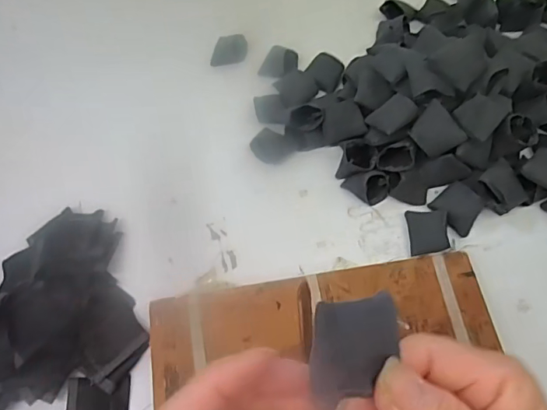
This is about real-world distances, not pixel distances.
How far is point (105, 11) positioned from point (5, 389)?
0.475 metres

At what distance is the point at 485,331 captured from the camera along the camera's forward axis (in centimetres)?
36.6

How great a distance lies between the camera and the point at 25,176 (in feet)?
1.559

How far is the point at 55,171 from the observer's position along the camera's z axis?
481mm

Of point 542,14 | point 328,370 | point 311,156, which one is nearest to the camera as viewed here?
point 328,370

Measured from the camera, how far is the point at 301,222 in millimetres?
434

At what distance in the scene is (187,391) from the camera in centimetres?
15.5

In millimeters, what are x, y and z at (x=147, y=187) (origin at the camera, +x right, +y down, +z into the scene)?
(-124, -17, 457)

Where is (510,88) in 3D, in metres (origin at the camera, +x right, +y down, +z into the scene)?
(0.210, -0.103, 0.414)

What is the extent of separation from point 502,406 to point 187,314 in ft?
0.869

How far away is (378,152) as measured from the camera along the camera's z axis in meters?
0.423

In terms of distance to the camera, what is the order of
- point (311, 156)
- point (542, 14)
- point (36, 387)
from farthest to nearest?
point (542, 14) > point (311, 156) > point (36, 387)

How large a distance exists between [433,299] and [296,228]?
0.134m

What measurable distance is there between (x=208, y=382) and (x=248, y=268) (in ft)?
0.847

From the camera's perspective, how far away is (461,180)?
42.2 cm

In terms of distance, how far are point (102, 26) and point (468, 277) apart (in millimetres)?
524

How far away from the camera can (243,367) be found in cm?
16.2

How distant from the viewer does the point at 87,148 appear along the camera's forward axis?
0.498 meters

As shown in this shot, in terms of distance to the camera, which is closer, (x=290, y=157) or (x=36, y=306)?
(x=36, y=306)

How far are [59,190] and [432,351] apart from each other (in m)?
0.406

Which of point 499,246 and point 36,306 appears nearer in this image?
point 36,306

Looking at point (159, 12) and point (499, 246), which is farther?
point (159, 12)

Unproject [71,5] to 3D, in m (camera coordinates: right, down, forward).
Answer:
(-0.265, -0.263, 0.610)
